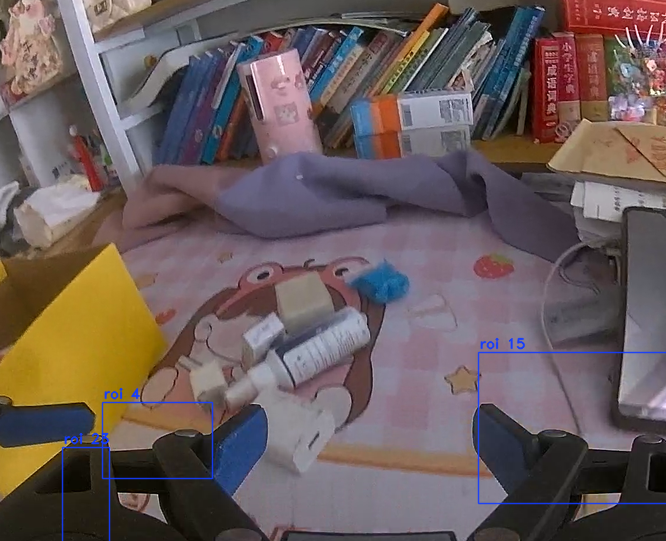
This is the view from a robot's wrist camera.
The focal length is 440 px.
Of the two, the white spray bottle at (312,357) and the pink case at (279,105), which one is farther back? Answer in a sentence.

Of the white spray bottle at (312,357) and the pink case at (279,105), the more distant from the viewpoint is the pink case.

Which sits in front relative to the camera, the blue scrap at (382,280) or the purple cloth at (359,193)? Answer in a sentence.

Looking at the blue scrap at (382,280) and the purple cloth at (359,193), the camera sits closer to the blue scrap.

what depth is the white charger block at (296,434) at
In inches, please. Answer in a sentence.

The distance between the lens and the white charger block at (296,434) is 10.0 inches.

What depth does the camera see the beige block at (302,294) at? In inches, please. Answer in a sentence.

Relative to the camera, the beige block at (302,294) sits at a depth of 14.5 inches.

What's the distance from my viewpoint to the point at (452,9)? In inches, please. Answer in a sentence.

The range from the camera to the point at (452,9) is 19.2 inches.

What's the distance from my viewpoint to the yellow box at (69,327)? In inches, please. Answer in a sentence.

The yellow box at (69,327) is at a depth of 11.4 inches.

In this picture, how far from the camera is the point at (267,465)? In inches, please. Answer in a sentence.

The camera depth at the point at (267,465) is 10.5 inches.

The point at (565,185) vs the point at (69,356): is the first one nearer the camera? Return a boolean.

false

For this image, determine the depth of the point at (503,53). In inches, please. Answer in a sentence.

The camera sees the point at (503,53) at a depth of 18.6 inches.

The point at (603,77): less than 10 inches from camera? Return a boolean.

false

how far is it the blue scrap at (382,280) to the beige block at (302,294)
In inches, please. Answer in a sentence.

The blue scrap at (382,280) and the beige block at (302,294) are 2.7 inches apart.

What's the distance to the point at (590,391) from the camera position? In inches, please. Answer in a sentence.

The camera depth at the point at (590,391) is 9.8 inches.

